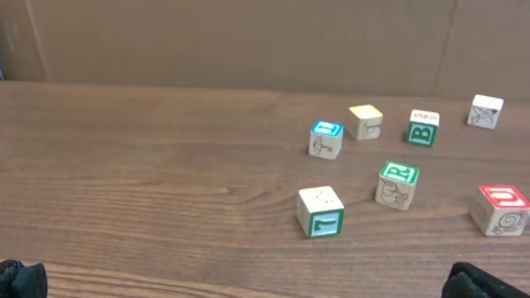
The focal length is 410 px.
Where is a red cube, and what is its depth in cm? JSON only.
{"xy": [501, 210], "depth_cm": 32.6}
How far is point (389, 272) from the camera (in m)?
0.311
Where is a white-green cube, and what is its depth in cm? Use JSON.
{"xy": [321, 212], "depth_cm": 33.3}
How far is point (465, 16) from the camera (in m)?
0.531
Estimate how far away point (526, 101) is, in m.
0.560
